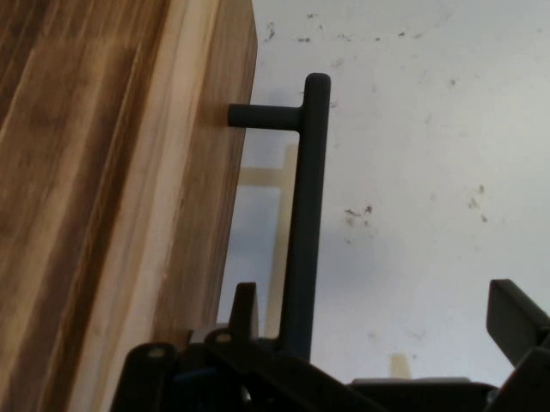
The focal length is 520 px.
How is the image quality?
The image is slightly soft and grainy, but the main shapes are clear.

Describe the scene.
A piece of brown wood with visible grain fills the left side, with a black bar handle attached to its edge. Behind it is a pale, scuffed surface with dark marks and some yellowish strips. Black gripper parts show along the bottom and at the right edge.

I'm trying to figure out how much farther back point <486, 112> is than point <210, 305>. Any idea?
Estimated 7.1 cm.

